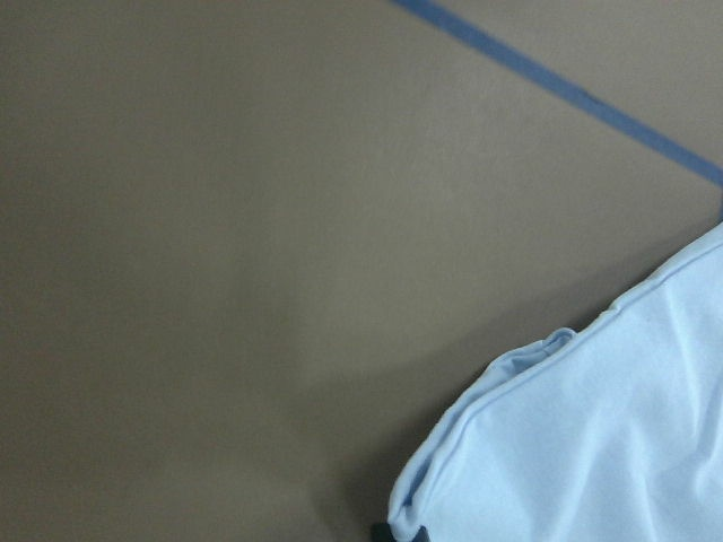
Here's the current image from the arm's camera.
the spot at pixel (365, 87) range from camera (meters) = 0.212
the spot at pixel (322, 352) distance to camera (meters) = 0.195
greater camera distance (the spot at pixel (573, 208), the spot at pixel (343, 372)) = spot at pixel (573, 208)
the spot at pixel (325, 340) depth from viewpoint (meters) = 0.196
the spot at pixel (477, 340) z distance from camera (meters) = 0.217
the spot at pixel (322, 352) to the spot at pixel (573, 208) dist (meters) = 0.135
